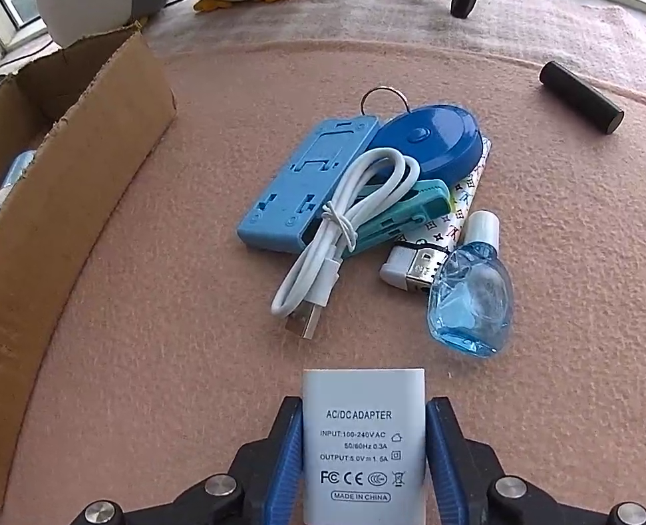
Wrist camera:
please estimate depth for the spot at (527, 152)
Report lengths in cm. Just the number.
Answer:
17.5
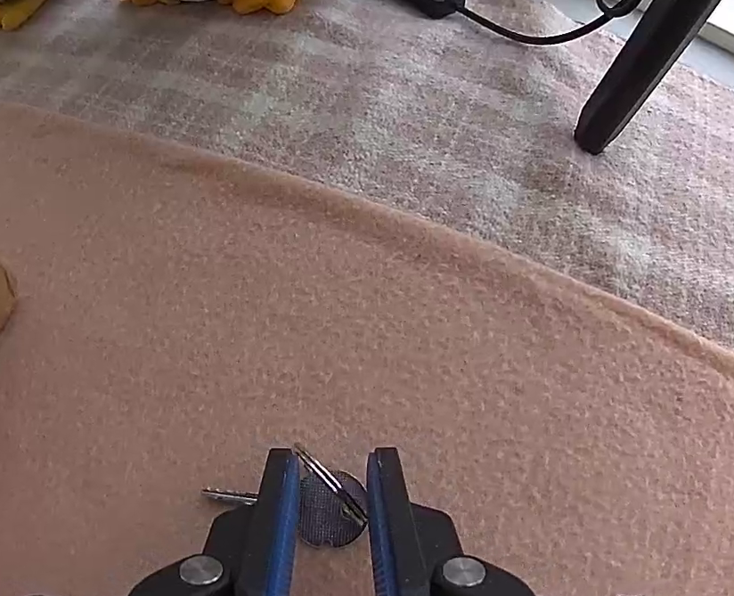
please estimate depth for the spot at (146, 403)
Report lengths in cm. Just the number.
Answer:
14.4
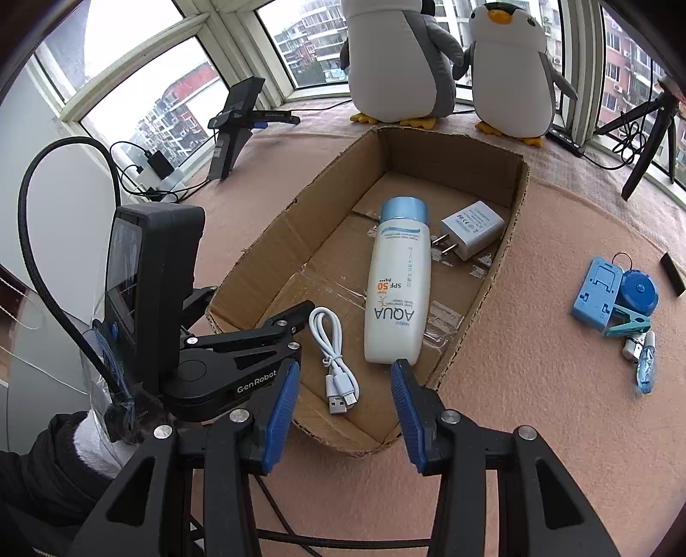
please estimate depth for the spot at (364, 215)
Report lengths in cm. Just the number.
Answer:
26.3
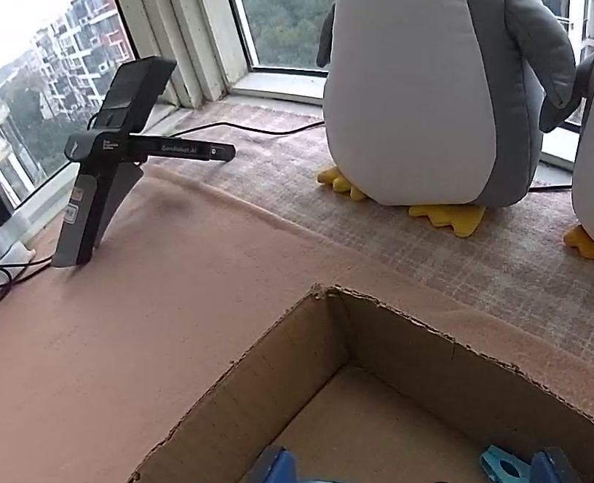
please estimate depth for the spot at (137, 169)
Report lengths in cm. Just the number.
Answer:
46.6
